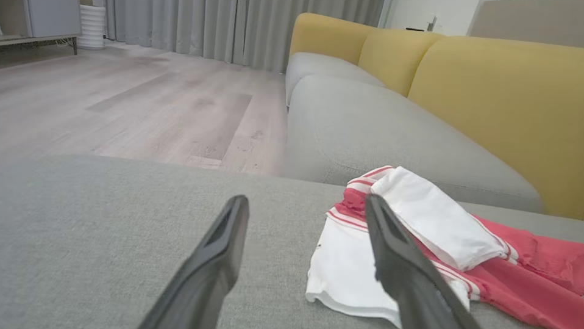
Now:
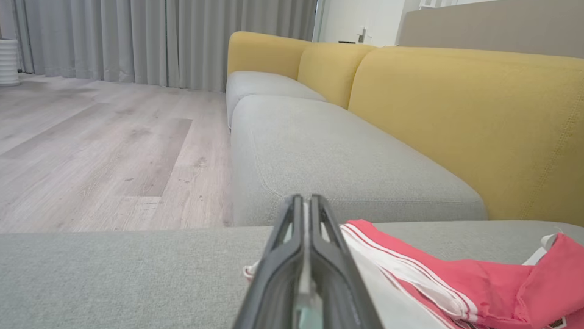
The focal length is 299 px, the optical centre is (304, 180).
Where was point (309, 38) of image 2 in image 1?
[375, 23]
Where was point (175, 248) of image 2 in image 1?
[251, 184]
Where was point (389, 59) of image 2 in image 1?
[457, 49]
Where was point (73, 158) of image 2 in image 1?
[147, 117]
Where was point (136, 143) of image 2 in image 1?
[201, 111]
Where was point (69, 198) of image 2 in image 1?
[143, 150]
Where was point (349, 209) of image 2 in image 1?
hidden
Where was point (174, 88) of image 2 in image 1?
[237, 65]
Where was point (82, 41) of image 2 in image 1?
[160, 13]
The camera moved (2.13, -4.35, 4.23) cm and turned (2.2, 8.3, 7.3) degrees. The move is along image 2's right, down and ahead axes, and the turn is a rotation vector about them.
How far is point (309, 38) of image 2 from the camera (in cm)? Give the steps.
Same point in image 1: (375, 23)
Lens distortion: small
Corrected for the turn = (375, 23) rotated by (-2.2, -8.3, -7.3) degrees = (311, 35)
Disparity in y = 35 - 38 = -3 px, too small to triangulate
Estimated depth ~ 340.9 cm
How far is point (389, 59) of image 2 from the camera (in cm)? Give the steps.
Same point in image 1: (457, 49)
Lens distortion: small
Corrected for the turn = (457, 49) rotated by (-2.2, -8.3, -7.3) degrees = (388, 55)
Disparity in y = 55 - 59 = -4 px, too small to triangulate
Estimated depth ~ 128.9 cm
